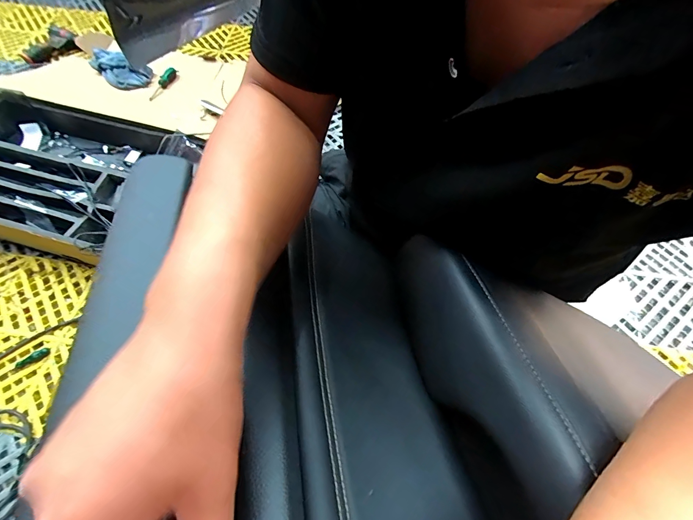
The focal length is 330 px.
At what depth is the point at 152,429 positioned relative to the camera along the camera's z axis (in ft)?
0.46

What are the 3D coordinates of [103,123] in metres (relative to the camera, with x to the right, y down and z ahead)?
(-0.710, -0.397, 0.970)

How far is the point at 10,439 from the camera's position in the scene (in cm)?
71.3

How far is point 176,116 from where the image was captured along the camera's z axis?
4.159ft

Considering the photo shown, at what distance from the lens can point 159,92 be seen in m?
1.24

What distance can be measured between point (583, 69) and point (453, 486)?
0.931 feet

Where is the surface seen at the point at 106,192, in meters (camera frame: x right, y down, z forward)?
(-0.633, -0.177, 0.876)

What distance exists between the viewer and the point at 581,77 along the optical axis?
0.16 m

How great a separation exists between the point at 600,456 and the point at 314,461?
182 millimetres

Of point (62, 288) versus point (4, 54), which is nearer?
point (62, 288)

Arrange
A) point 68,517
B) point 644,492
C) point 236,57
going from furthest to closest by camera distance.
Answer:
1. point 236,57
2. point 644,492
3. point 68,517

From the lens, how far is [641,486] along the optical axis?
0.523 feet

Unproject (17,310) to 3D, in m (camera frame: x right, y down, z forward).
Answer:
(-0.840, 0.129, 0.847)

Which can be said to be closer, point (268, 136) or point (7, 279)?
point (268, 136)

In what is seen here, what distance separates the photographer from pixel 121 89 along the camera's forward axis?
1.19 meters

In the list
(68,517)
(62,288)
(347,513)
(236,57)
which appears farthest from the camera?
(236,57)

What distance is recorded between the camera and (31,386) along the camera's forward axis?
76.6 centimetres

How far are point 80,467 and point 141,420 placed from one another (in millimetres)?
25

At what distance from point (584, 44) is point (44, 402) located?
1.08 metres

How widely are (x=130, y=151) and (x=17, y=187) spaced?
0.30 m

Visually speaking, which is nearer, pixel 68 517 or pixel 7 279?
pixel 68 517

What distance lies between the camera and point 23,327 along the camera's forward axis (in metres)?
0.83

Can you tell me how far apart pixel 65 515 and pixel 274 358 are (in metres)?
0.14
